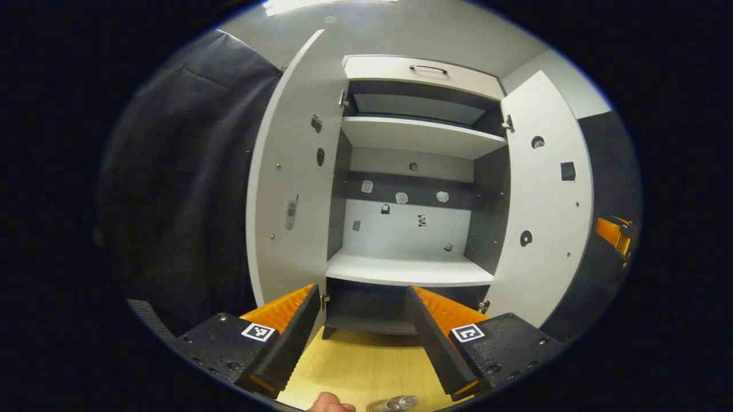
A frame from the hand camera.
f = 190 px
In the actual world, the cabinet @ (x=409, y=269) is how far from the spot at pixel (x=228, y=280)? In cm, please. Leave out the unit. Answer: 69.1
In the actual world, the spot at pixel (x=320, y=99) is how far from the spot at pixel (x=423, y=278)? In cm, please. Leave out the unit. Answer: 51.2
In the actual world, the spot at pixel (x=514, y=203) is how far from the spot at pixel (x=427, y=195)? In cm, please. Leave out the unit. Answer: 34.7
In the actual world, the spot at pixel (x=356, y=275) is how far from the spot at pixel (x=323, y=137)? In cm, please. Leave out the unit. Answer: 36.3
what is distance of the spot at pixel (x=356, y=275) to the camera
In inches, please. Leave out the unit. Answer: 16.6
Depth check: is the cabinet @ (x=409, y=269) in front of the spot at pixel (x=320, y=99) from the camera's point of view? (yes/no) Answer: no
